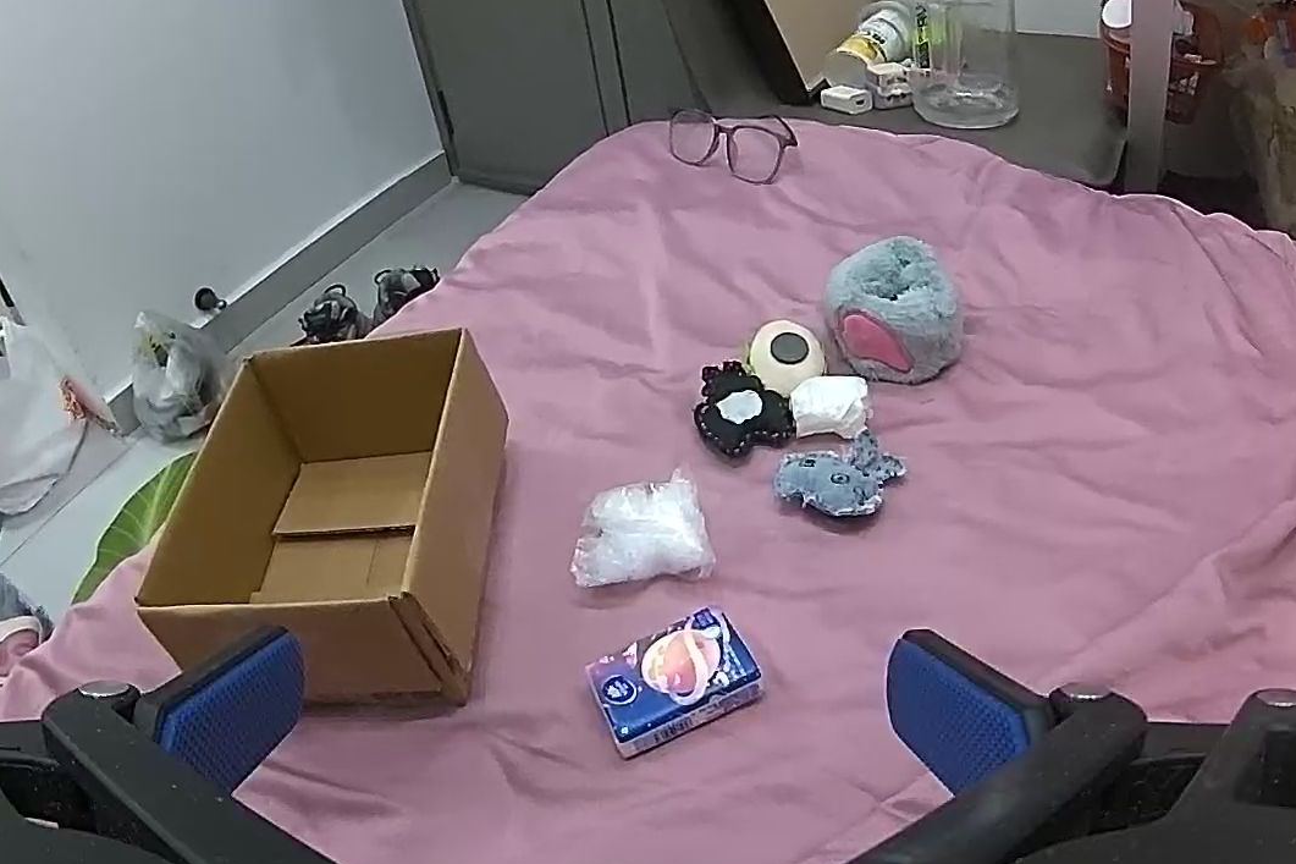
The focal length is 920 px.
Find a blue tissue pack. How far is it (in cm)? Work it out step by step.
Pixel: (684, 675)
Edges: (603, 713), (747, 646)
Apparent size = √((747 − 603)² + (713 − 646)²) = 159 px
Physical size ≈ 7.3 cm
Depth = focal length × physical size / apparent size = 920 × 7.3 / 159 = 42.2 cm
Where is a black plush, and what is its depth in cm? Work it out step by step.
Pixel: (772, 427)
Edges: (695, 421), (780, 395)
Apparent size = √((780 − 695)² + (421 − 395)²) = 89 px
Physical size ≈ 5.4 cm
Depth = focal length × physical size / apparent size = 920 × 5.4 / 89 = 55.8 cm
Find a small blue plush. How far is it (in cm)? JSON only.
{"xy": [833, 482], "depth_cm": 47.2}
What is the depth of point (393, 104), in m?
1.789
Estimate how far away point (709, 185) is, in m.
0.774
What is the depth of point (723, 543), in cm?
48.5
